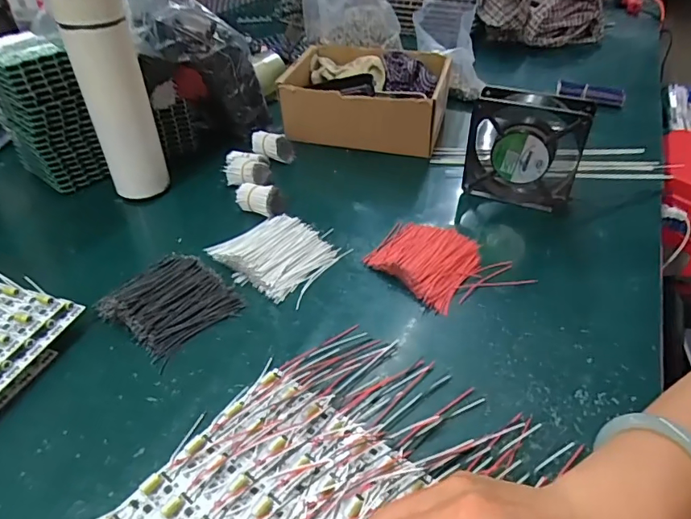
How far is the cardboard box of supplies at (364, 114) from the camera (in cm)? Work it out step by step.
Endpoints: (277, 87), (446, 107)
True size ≈ 24.5 cm
Size in pixels = √((446 − 277)² + (107 − 87)²) = 170 px
Focal length ≈ 470 px
Distance = focal length × true size / size in pixels = 470 × 24.5 / 170 = 67.7 cm
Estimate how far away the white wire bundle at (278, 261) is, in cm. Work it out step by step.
Endpoints: (204, 249), (299, 305)
True size ≈ 11.2 cm
Size in pixels = √((299 − 204)² + (305 − 249)²) = 110 px
Distance = focal length × true size / size in pixels = 470 × 11.2 / 110 = 47.9 cm
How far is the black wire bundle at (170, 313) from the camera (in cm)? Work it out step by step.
Endpoints: (95, 309), (244, 304)
True size ≈ 13.3 cm
Size in pixels = √((244 − 95)² + (309 − 304)²) = 149 px
Distance = focal length × true size / size in pixels = 470 × 13.3 / 149 = 42.0 cm
